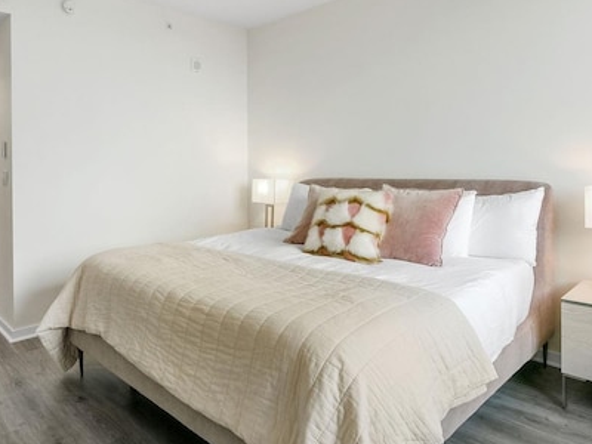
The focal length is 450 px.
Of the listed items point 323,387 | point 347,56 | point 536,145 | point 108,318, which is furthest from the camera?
point 347,56

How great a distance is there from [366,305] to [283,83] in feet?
10.4

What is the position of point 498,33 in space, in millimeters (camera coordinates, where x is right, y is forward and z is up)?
(1339, 2968, 1259)

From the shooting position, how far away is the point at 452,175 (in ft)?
10.7

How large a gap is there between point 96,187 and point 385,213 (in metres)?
2.30

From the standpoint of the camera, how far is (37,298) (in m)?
3.33

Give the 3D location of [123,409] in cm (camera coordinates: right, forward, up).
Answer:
(-90, 236, -96)

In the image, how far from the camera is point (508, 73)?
296cm

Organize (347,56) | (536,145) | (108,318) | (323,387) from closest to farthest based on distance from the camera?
1. (323,387)
2. (108,318)
3. (536,145)
4. (347,56)

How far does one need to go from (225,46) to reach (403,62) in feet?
6.29

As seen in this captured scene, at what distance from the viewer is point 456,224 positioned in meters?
2.76

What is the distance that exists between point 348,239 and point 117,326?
4.38 ft

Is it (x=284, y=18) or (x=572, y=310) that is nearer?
(x=572, y=310)

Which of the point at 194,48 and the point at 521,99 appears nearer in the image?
the point at 521,99

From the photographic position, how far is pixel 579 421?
2332mm

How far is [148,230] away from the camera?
13.0 feet

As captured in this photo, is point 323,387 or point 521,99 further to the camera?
point 521,99

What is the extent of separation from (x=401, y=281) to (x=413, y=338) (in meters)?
0.60

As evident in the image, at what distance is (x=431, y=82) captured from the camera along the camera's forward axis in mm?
3315

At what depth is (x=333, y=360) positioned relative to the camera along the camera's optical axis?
1343 millimetres

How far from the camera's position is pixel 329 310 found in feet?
5.30

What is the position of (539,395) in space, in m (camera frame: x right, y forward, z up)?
(1.32, 2.57, -0.93)

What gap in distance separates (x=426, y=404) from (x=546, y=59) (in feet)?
7.69
